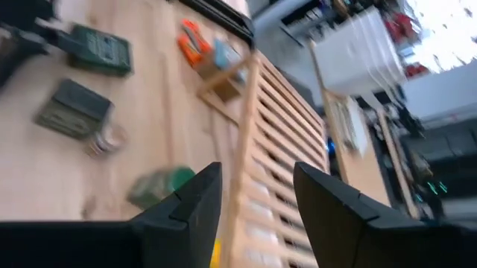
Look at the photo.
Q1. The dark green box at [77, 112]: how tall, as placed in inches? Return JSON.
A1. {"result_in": 3.2}

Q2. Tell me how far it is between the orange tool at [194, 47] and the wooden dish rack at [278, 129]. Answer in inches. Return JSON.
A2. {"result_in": 11.0}

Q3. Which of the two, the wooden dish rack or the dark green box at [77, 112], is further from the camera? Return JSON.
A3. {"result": "wooden dish rack"}

